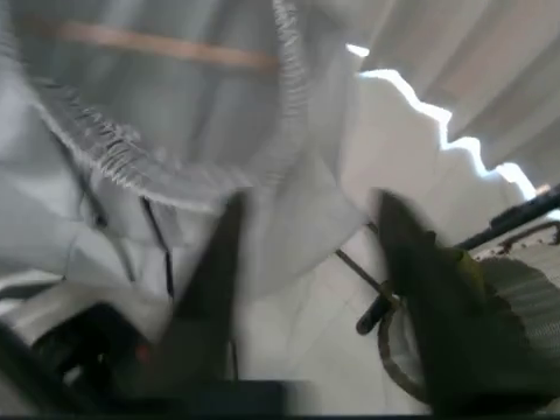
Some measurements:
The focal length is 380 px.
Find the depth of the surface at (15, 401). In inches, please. Roughly 10.6in.
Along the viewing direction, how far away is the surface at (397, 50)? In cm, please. Roughly 135.1cm.
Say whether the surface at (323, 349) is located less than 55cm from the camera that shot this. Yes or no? No.
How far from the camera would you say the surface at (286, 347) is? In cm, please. Roughly 102.8cm.
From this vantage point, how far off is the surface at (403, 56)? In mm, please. Roughly 1357mm.
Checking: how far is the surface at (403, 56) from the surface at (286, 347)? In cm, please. Roughly 107.1cm.
